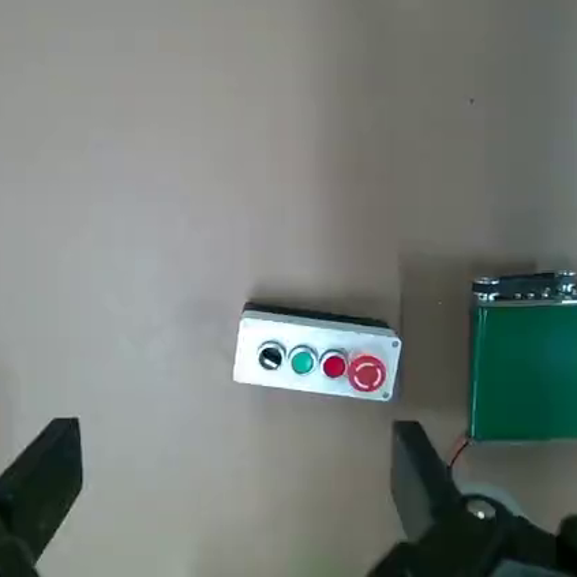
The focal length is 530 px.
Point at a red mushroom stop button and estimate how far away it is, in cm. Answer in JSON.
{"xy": [367, 373], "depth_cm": 53.9}
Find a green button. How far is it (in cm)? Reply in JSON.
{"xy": [303, 359], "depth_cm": 54.7}
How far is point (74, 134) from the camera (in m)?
0.583
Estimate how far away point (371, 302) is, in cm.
61.5
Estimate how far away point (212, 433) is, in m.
0.639
